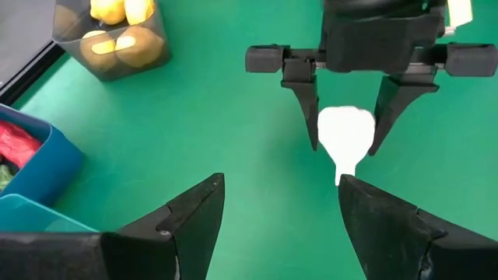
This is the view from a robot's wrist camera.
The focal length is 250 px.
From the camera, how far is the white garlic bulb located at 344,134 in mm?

227 mm

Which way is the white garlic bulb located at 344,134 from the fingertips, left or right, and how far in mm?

73 mm to the right

